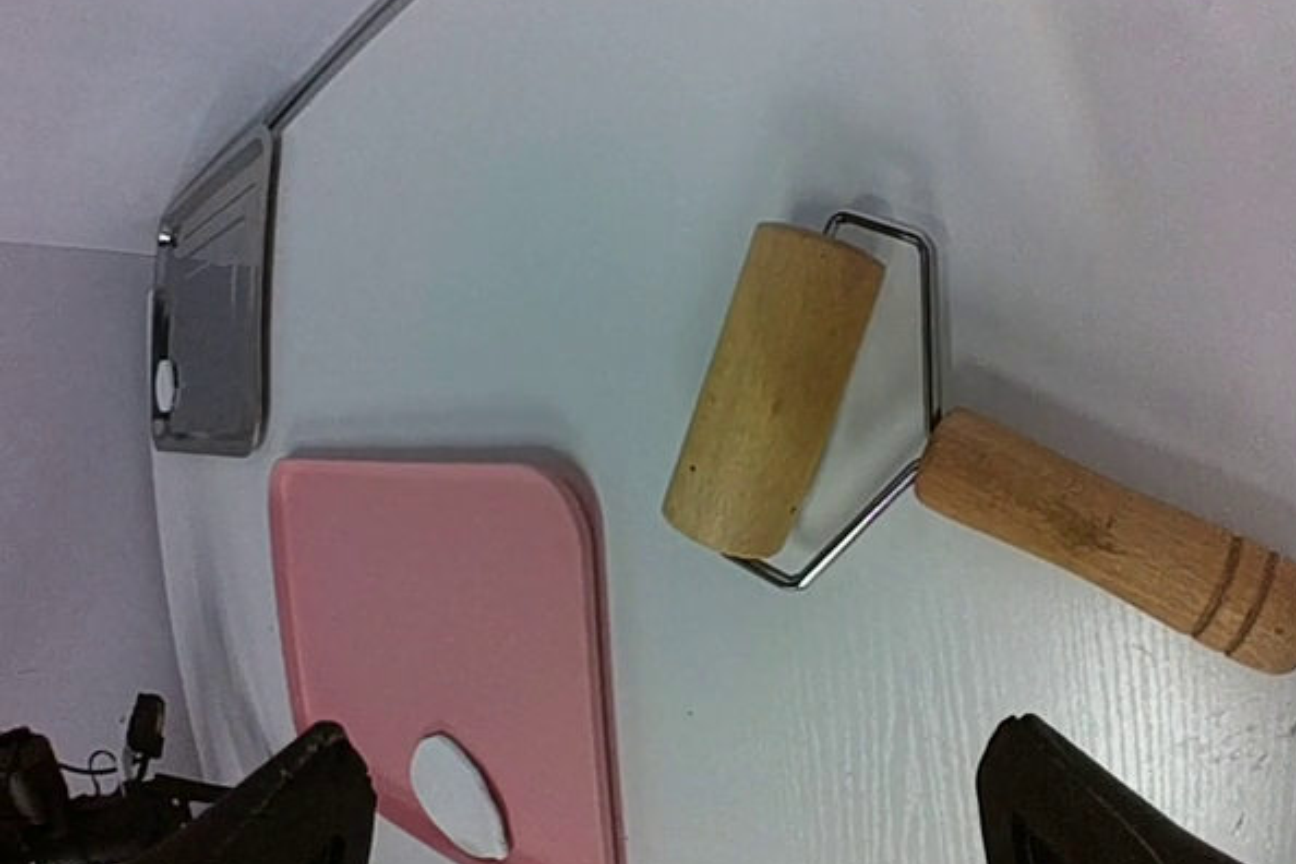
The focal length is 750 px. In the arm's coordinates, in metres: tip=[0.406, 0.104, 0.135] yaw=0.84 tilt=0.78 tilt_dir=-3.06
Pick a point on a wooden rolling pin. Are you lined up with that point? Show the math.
Wooden rolling pin: pixel (775, 387)
Where the gripper would land if it went straight down: (967, 579)
Offset right in the image: about -0.044 m
Offset up in the image: about 0.057 m
Image right, in the arm's axes = (cos(yaw), sin(yaw)) = (cos(0.84), sin(0.84)) = (0.667, 0.745)
Image up, in the arm's axes = (-sin(yaw), cos(yaw)) = (-0.745, 0.667)
Move = offset right * image right + offset up * image up = -0.044 * (0.667, 0.745) + 0.057 * (-0.745, 0.667) = (-0.072, 0.005) m
New position = tip + move = (0.406, 0.104) + (-0.072, 0.005) = (0.334, 0.109) m
Length of the move = sqrt((-0.072)^2 + 0.005^2) = 0.072 m
Lined up (within 0.02 m)? 0.072 >= 0.02, so no
